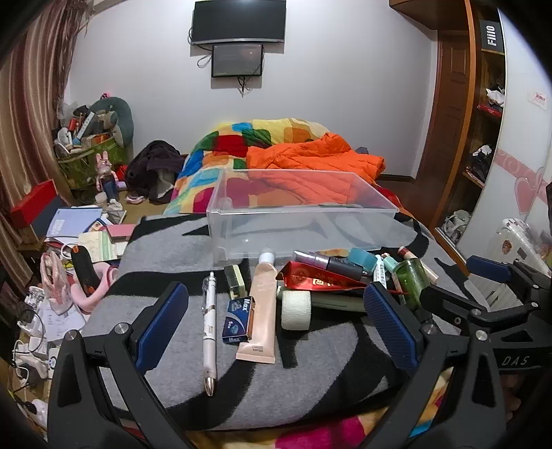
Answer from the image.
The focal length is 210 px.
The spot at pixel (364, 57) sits 54.4 inches from the camera.
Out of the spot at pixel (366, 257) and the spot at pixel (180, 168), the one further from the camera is the spot at pixel (180, 168).
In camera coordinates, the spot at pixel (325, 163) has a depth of 26.5 inches.
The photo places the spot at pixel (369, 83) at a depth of 60.7 inches.
